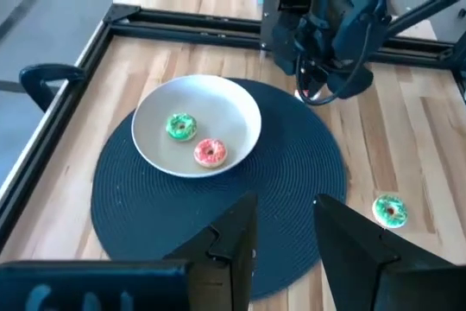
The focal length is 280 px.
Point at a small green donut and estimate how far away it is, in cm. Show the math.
Position in the image: (181, 128)
Edges: (166, 127), (196, 127)
Size in the image = 196 - 166 = 30 px
Real size ≈ 4.6 cm
Distance = focal length · real size / size in the image = 280 · 4.6 / 30 = 42.9 cm
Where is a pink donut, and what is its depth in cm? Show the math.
Position in the image: (210, 151)
Edges: (193, 153), (226, 153)
Size in the image = 226 - 193 = 33 px
Real size ≈ 4.9 cm
Distance = focal length · real size / size in the image = 280 · 4.9 / 33 = 41.6 cm
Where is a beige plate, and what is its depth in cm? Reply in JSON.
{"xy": [206, 96], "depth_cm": 48.4}
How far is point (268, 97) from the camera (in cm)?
52.0
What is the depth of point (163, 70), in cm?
53.7
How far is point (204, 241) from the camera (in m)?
0.066
